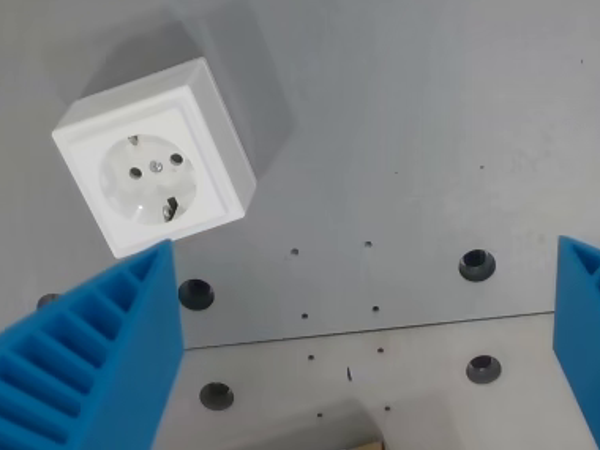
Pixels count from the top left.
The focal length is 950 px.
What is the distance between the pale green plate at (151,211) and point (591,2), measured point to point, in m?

not found

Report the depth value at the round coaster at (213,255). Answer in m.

not in view

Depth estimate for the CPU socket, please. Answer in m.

not visible

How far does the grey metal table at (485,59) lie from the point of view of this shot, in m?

0.422 m

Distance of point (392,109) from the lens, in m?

0.433 m

